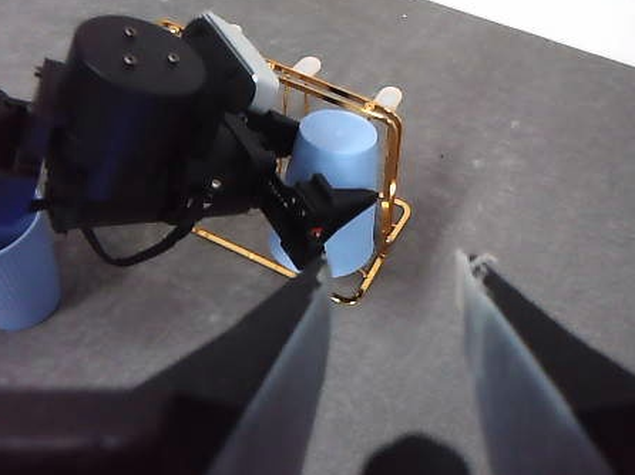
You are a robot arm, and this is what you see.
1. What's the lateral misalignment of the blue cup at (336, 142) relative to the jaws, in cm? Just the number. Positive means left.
4.2
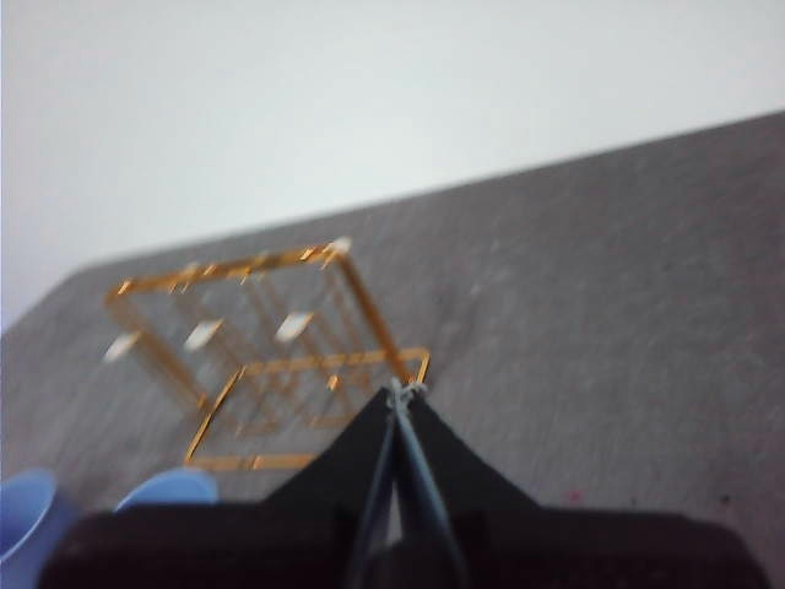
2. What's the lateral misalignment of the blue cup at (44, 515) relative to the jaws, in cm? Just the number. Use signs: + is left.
24.2
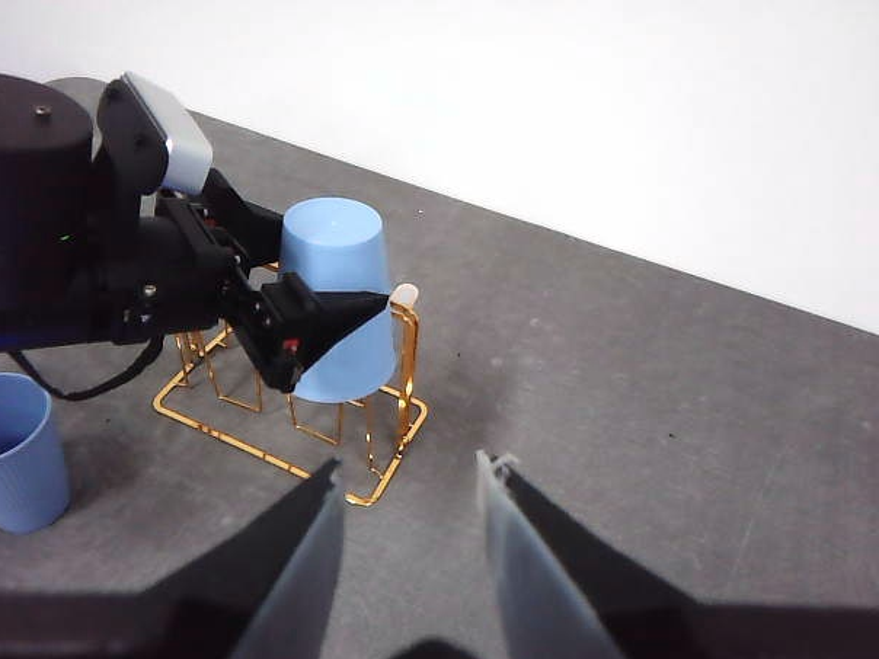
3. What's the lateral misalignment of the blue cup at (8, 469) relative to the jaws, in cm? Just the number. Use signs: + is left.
27.6
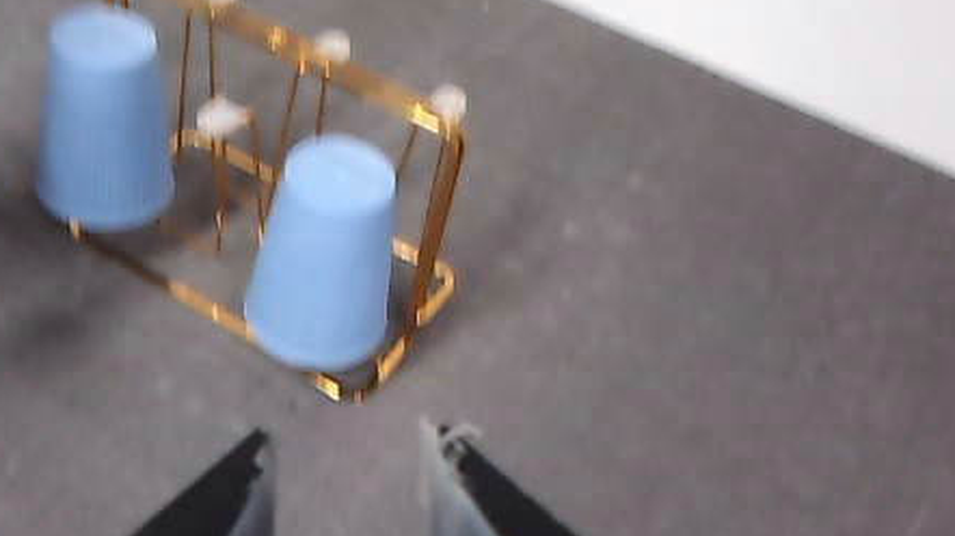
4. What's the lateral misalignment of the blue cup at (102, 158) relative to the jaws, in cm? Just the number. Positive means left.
14.3
